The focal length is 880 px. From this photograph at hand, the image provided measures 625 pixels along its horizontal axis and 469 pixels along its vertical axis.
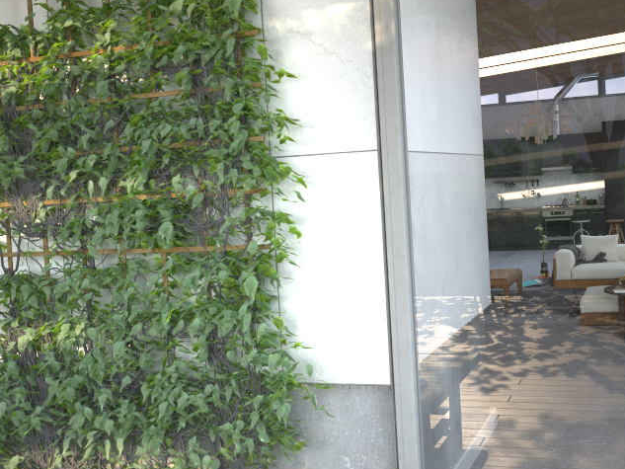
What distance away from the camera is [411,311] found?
3.45 metres

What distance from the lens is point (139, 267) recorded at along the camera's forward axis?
12.3ft

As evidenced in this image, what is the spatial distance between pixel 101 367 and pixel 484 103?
1.95m

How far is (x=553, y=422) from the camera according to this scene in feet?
10.8

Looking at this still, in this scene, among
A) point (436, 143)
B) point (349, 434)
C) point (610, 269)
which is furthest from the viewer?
point (349, 434)

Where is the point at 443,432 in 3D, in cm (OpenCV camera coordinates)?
(52, 78, 347)

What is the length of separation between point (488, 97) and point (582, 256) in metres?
0.69

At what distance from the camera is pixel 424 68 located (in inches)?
133

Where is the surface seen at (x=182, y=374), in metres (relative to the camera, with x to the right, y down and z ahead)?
(-0.54, 0.59, 3.70)

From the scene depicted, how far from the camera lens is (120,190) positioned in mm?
3756

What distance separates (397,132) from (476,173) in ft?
1.13

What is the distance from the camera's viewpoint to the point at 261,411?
344cm

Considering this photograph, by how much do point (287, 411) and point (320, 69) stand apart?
1.37 meters

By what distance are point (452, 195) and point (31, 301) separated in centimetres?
190

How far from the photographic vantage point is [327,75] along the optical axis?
11.5 feet

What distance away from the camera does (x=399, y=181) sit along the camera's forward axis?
3.41 metres

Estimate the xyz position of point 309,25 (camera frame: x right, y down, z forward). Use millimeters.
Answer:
(-12, -847, 3522)

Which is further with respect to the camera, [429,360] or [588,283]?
[429,360]

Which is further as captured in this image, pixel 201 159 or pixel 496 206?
pixel 201 159

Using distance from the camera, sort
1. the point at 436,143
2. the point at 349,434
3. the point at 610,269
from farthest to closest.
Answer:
1. the point at 349,434
2. the point at 436,143
3. the point at 610,269

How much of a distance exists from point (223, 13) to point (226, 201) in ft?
2.49

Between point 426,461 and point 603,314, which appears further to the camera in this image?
point 426,461

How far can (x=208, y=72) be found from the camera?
3.70 m
